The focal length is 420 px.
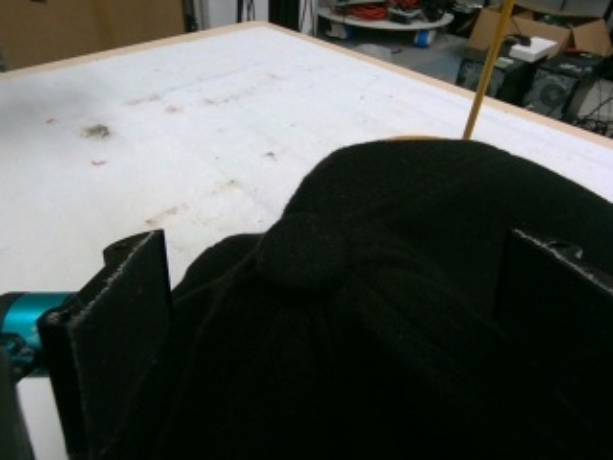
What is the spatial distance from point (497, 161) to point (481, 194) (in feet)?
0.056

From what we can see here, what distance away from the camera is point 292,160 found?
13.42 inches

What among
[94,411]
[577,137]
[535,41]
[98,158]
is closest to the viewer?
[94,411]

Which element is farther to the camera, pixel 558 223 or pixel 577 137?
pixel 577 137

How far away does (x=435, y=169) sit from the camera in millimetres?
116

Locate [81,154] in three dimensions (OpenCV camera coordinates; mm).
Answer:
(-183, -62, 330)

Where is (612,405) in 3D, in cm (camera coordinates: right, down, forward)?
(4.9, 2.8, 6.9)

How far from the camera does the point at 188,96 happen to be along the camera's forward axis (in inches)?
16.80

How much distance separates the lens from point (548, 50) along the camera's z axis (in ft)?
5.009

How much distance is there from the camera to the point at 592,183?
342 millimetres

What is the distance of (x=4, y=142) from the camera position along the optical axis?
33.7 cm

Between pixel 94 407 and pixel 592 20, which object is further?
pixel 592 20

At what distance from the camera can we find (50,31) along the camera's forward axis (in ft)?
4.913

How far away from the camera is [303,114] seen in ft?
1.341

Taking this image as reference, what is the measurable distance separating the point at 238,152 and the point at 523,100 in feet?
5.102

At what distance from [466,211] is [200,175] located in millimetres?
244

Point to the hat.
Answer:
(418, 202)

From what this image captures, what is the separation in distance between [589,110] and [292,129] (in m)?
2.144
